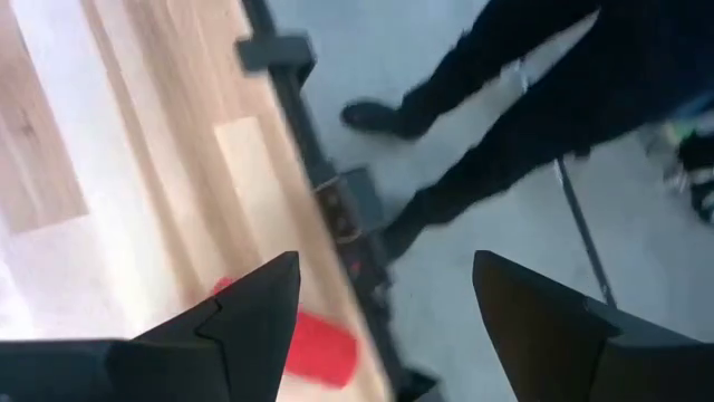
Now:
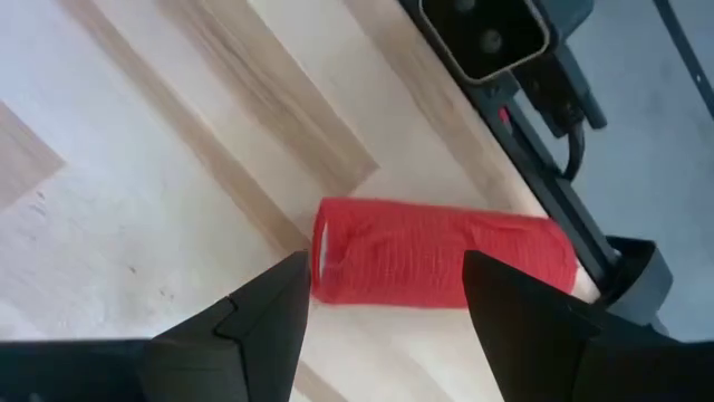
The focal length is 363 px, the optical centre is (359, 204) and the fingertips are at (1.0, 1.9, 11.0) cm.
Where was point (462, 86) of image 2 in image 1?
[336, 241]
